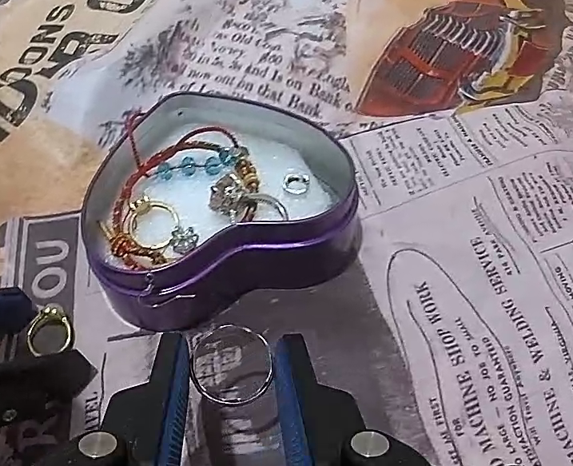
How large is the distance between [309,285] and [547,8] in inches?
15.41

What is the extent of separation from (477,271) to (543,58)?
0.674 ft

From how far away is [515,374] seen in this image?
5.90 inches

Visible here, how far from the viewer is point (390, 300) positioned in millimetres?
174

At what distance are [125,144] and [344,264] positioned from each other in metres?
0.100

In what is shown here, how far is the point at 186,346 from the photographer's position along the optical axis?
11.5cm

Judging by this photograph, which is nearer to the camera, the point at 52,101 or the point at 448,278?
the point at 448,278

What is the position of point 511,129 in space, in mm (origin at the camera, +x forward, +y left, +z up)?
(231, -116, 52)

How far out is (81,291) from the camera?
0.599 feet

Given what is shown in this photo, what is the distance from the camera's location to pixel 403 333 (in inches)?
6.43

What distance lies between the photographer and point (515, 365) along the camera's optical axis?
152 millimetres

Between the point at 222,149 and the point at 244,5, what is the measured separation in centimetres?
12.9

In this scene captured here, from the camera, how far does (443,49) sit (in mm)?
276

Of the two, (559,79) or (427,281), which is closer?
(427,281)

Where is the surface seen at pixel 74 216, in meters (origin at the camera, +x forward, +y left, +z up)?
(0.208, 0.095, 0.008)

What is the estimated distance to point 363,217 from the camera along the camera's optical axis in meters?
0.202

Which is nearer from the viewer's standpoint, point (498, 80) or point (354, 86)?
point (354, 86)
